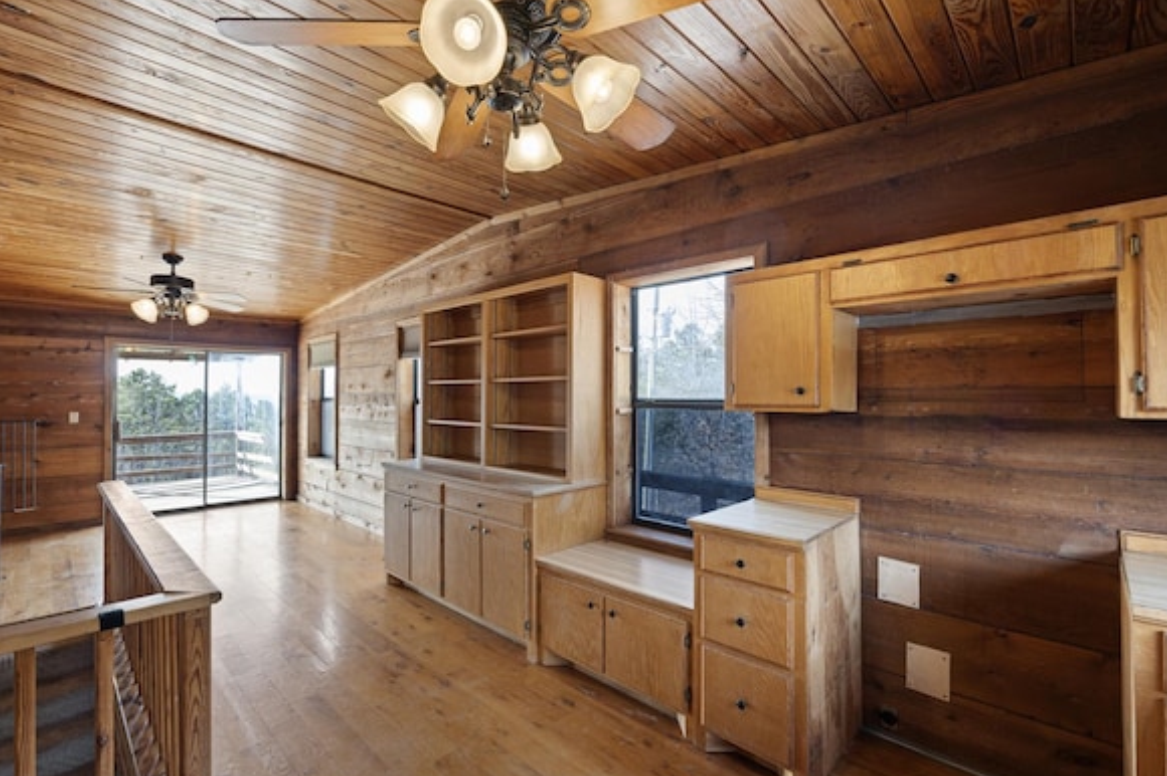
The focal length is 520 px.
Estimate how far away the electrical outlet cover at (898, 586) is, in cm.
225.6
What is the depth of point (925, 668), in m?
2.195
